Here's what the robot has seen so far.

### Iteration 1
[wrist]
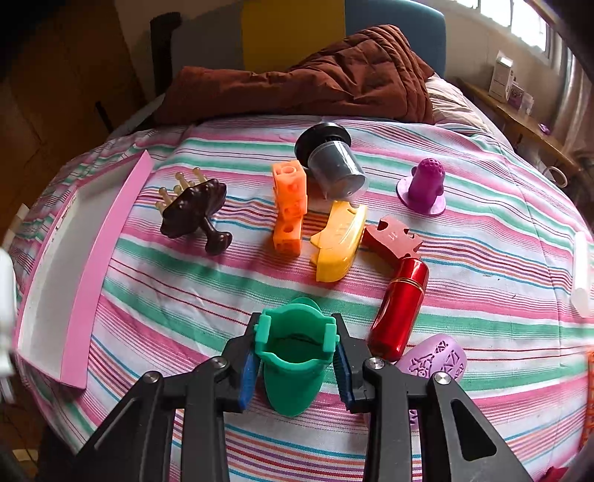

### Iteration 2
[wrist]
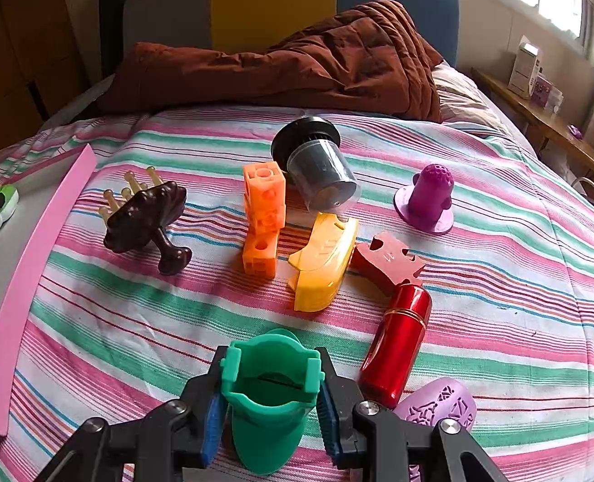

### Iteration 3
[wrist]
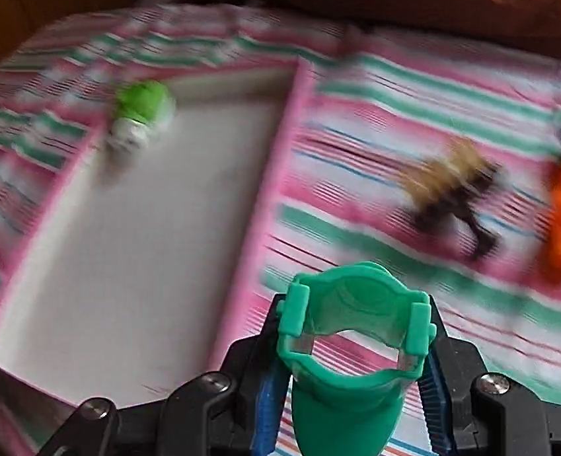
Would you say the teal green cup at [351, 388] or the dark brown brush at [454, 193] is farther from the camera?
the dark brown brush
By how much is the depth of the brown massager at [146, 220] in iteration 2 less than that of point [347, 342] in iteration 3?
6.1 cm
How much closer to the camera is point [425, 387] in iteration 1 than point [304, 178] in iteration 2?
12.6 cm
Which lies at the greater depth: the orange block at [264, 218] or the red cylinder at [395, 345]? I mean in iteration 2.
the orange block
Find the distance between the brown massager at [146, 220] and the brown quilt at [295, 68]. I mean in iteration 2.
26.8 cm
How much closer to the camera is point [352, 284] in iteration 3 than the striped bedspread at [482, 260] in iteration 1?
6.1 cm
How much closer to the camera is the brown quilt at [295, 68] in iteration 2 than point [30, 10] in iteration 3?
56.0 cm
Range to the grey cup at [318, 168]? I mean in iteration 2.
18.6 cm
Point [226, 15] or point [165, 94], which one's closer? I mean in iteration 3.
point [165, 94]
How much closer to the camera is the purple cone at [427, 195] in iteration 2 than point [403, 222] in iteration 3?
4.4 cm
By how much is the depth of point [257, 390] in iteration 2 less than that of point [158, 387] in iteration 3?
10.7 cm
